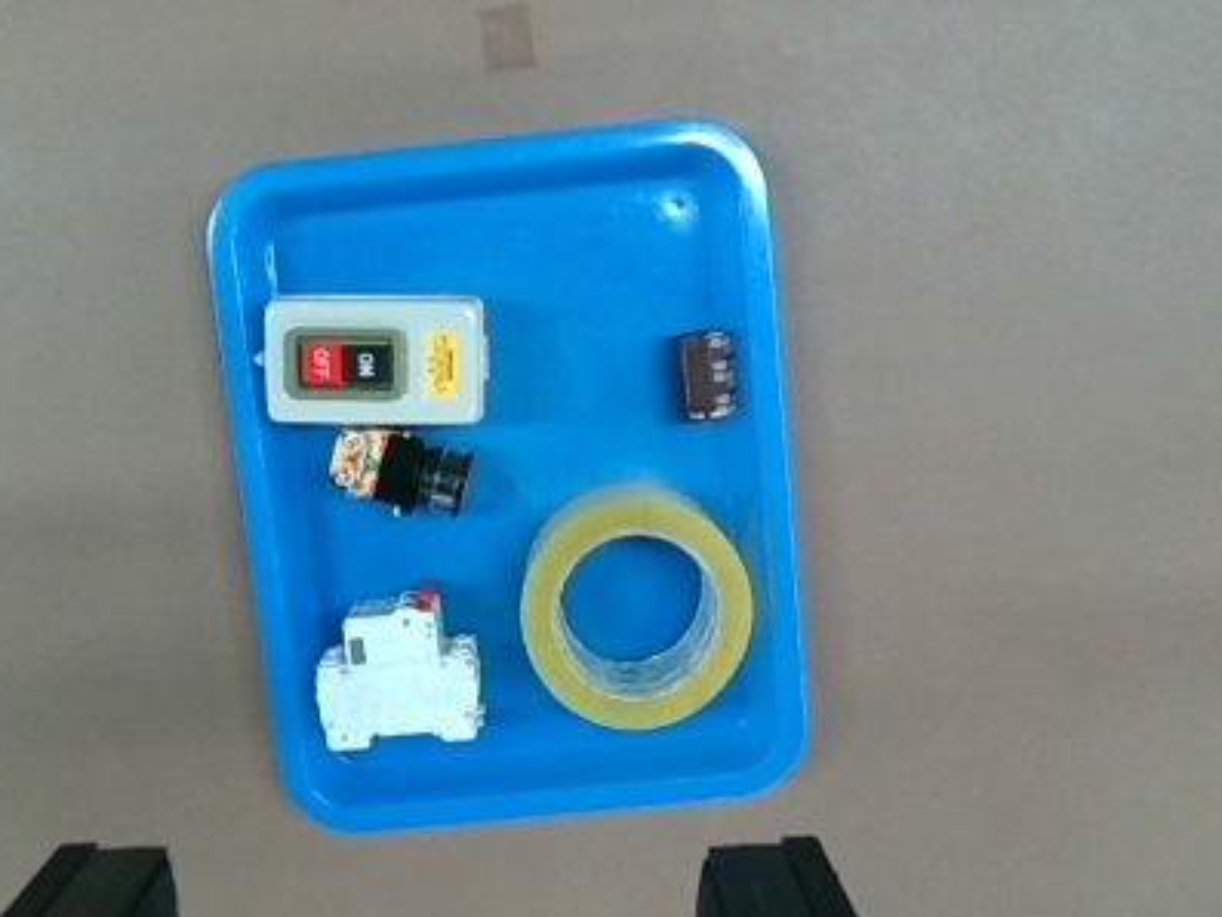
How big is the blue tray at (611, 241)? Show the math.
Actual size ≈ 32.8 cm
Edge pixels: (478, 144), (548, 814)
Apparent size = √((548 − 478)² + (814 − 144)²) = 674 px
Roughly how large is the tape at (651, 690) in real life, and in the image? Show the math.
Actual size ≈ 11.8 cm
Edge pixels: (637, 484), (637, 727)
Apparent size = 727 − 484 = 243 px
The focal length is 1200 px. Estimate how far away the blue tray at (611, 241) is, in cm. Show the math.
Depth = focal length × actual size ÷ apparent size = 1200 × 32.8 ÷ 674 = 58.4 cm
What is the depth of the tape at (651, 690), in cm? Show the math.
Depth = focal length × actual size ÷ apparent size = 1200 × 11.8 ÷ 243 = 58.3 cm
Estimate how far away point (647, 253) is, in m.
0.584
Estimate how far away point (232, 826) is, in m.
0.634
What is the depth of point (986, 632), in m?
0.612
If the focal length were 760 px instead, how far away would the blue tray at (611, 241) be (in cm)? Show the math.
Depth = focal length × actual size ÷ apparent size = 760 × 32.8 ÷ 674 = 37.0 cm
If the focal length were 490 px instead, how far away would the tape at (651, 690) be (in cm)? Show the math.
Depth = focal length × actual size ÷ apparent size = 490 × 11.8 ÷ 243 = 23.8 cm
